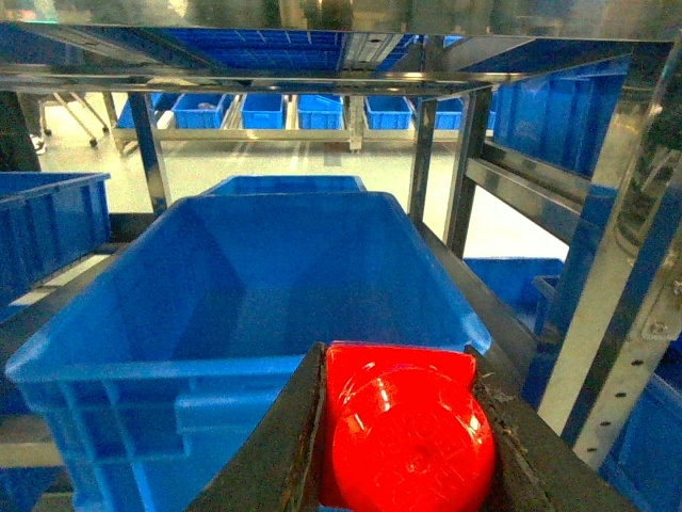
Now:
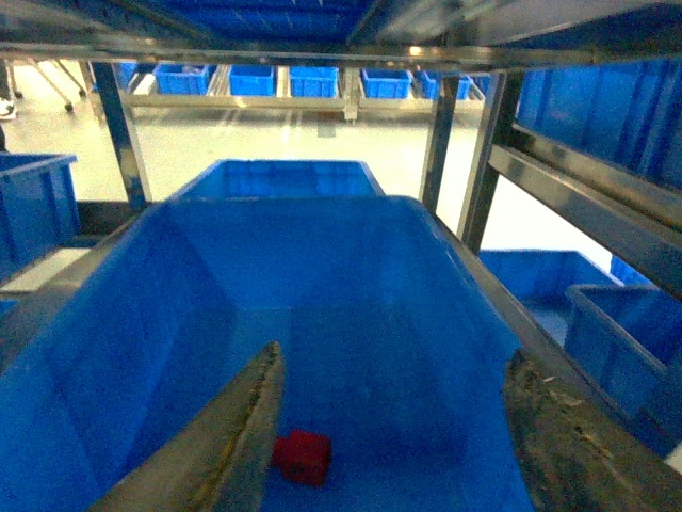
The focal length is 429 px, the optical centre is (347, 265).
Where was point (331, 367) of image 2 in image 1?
[321, 328]
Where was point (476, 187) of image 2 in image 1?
[456, 196]
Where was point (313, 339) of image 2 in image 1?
[307, 309]
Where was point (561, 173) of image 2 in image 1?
[520, 177]
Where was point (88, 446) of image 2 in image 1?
[135, 355]
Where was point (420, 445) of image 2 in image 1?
hidden
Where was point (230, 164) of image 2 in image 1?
[241, 179]
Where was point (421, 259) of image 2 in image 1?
[392, 237]
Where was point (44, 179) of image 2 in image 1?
[84, 192]
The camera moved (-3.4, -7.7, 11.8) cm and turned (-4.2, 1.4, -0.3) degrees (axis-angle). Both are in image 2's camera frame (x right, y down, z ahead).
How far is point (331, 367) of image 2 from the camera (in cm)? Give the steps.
Match in image 1: (321, 328)
Lens distortion: small
Without the rotation = (321, 328) rotated by (4.2, -1.4, 0.3) degrees = (310, 296)
Parallax in y = 296 - 367 = -71 px
Pixels from centre = 296 - 265 = 31 px
Depth = (focal length * move down - pixels from centre * move ahead) / parallax = (429 * (-7.7) - 31 * 11.8) / (-71) = (-3303.3 - 365.8) / (-71) = -3669.1 / (-71) = 51.7 cm
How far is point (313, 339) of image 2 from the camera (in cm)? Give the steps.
Match in image 1: (307, 309)
Lens distortion: small
Without the rotation = (307, 309) rotated by (4.2, -1.4, 0.3) degrees = (296, 277)
Parallax in y = 277 - 339 = -62 px
Pixels from centre = 277 - 265 = 12 px
Depth = (focal length * move down - pixels from centre * move ahead) / parallax = (429 * (-7.7) - 12 * 11.8) / (-62) = (-3303.3 - 141.6) / (-62) = -3444.9 / (-62) = 55.6 cm
